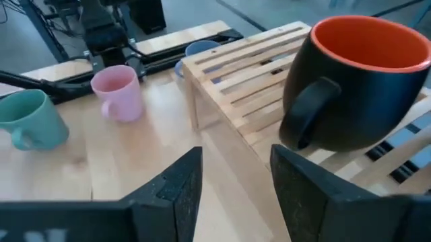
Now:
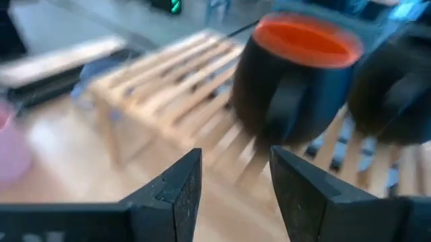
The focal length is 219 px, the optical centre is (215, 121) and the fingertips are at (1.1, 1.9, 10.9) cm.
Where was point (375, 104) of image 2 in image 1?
out of view
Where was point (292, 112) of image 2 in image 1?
[311, 114]
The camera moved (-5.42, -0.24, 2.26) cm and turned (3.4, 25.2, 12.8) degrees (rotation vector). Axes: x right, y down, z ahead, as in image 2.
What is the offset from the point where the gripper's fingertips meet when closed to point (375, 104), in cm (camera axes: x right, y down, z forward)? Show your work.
Same point in image 1: out of view, so can't triangulate
Estimated depth ≈ 22.8 cm
Right of the camera ≈ 16.9 cm
Down from the camera ≈ -1.8 cm
Offset = (right, down, depth) − fingertips = (16.9, -1.8, 22.8) − (1.1, 1.9, 10.9) = (15.8, -3.7, 11.9) cm
Would closing now pinch that exact spot? no
